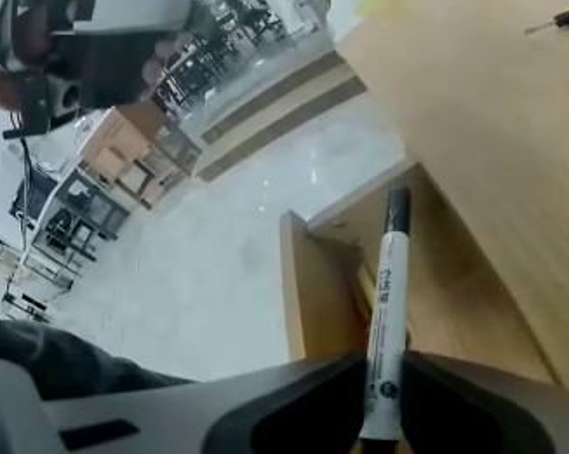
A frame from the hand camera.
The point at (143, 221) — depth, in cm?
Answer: 233.3 cm
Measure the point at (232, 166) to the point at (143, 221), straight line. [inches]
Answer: 45.6 in
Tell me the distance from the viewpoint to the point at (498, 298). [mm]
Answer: 151 mm
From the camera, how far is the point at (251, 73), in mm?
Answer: 2051 mm
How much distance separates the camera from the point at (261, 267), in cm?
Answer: 102.6 cm
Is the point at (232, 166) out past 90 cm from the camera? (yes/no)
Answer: Yes
